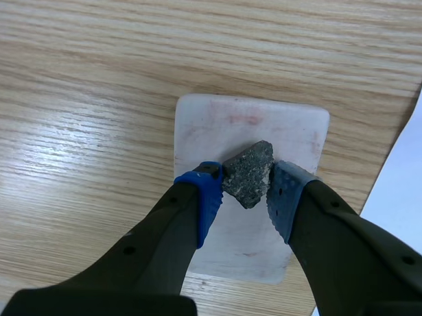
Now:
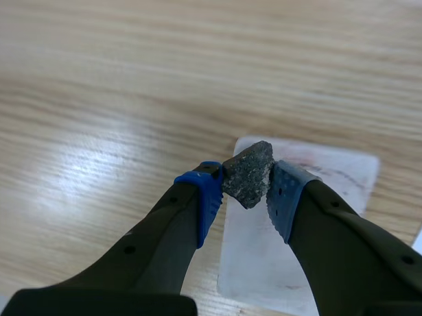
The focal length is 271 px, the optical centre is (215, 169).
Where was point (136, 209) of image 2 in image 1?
[80, 184]
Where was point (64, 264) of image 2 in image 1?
[12, 250]
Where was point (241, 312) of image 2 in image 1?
[203, 283]
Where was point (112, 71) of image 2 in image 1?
[28, 23]
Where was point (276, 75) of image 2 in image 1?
[215, 22]
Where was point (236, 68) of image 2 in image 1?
[170, 15]
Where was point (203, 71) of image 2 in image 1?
[134, 20]
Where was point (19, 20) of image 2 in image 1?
out of view
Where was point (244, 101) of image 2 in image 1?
[183, 55]
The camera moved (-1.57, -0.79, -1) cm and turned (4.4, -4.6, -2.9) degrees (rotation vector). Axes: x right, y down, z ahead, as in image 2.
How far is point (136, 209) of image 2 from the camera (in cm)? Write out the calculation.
Match in image 1: (80, 184)
Lens distortion: small
Corrected for the turn = (80, 184) rotated by (-4.4, 4.6, 2.9) degrees = (104, 198)
Parallax in x = 104 - 136 = -32 px
Pixels from centre = 104 - 215 = -111 px
Depth = (focal length * move right - pixels from centre * move ahead) / parallax = (271 * (-1.57) - (-111) * (-1)) / (-32) = (-425.47 - 111) / (-32) = -536.47 / (-32) = 16.8 cm
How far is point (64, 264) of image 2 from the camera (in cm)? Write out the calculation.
Match in image 1: (12, 250)
Lens distortion: small
Corrected for the turn = (12, 250) rotated by (-4.4, 4.6, 2.9) degrees = (36, 258)
Parallax in x = 36 - 64 = -28 px
Pixels from centre = 36 - 215 = -179 px
Depth = (focal length * move right - pixels from centre * move ahead) / parallax = (271 * (-1.57) - (-179) * (-1)) / (-28) = (-425.47 - 179) / (-28) = -604.47 / (-28) = 21.6 cm
